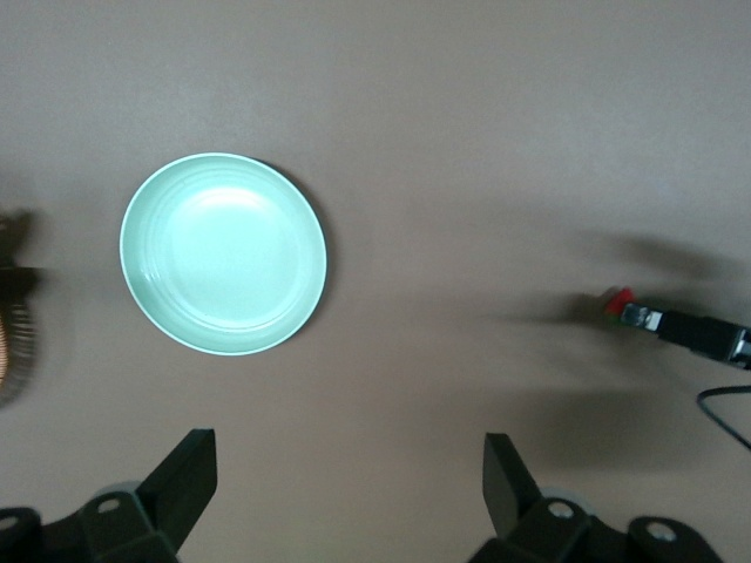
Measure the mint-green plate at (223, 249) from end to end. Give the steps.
True size ≈ 19.8 cm
Edge pixels: (120, 254), (325, 254)
Size in the image = 325 − 120 = 205 px
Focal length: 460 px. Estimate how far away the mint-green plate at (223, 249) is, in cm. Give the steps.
Depth = focal length × true size ÷ size in the image = 460 × 19.8 ÷ 205 = 44.4 cm
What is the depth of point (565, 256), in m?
0.463
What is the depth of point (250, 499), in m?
0.536
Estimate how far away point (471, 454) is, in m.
0.522
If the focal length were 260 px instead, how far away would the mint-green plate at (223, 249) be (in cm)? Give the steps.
Depth = focal length × true size ÷ size in the image = 260 × 19.8 ÷ 205 = 25.1 cm
